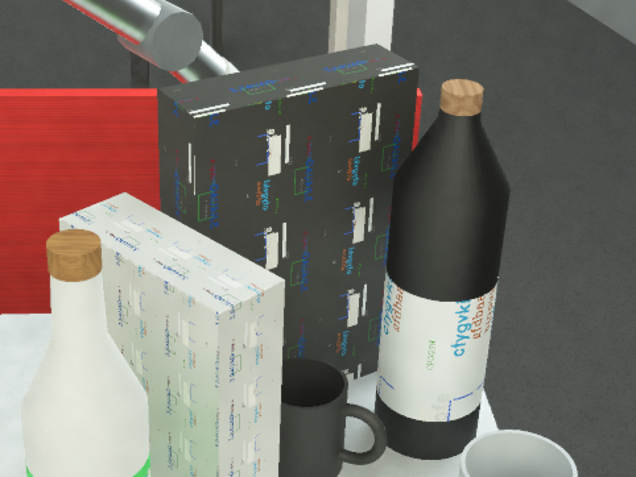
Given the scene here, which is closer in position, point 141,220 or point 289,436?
point 141,220

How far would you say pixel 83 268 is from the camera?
0.67 meters

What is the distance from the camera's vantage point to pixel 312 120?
3.002ft

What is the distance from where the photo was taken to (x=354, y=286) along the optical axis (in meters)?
1.02

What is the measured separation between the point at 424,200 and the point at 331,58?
0.15 metres

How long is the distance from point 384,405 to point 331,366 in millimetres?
61

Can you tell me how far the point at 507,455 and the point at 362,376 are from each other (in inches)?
9.69

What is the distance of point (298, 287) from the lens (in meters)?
0.99

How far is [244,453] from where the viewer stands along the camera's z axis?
848mm

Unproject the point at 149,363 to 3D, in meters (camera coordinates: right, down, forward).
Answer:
(-0.117, 0.087, 0.845)

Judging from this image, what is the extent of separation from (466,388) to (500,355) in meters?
1.68

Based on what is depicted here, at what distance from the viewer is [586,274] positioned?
2.92 metres

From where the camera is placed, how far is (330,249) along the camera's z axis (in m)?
0.99

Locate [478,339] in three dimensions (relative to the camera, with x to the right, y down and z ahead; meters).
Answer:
(0.125, 0.079, 0.942)

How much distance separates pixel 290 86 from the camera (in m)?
0.91

